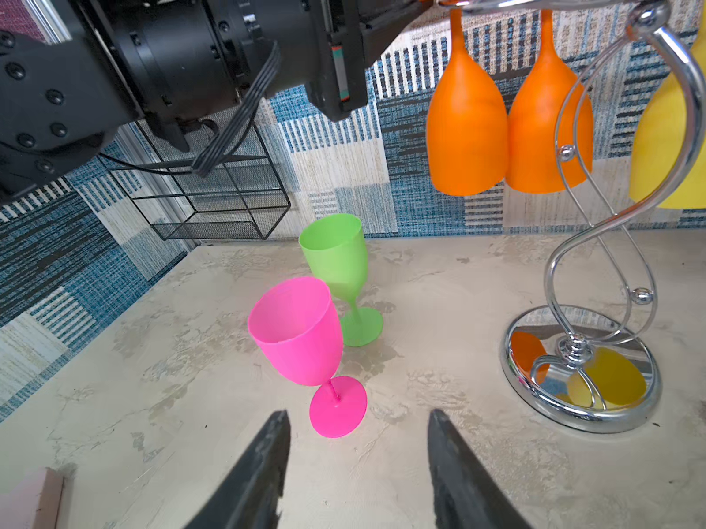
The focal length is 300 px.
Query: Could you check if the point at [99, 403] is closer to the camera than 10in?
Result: nope
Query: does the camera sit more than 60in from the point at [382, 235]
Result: nope
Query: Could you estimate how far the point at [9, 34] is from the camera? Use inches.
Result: 5.0in
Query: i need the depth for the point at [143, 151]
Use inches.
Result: 29.2in
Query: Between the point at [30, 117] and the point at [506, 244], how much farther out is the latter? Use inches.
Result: 15.5in
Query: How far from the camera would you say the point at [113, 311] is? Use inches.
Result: 29.2in
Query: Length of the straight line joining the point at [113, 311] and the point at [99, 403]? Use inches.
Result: 12.4in
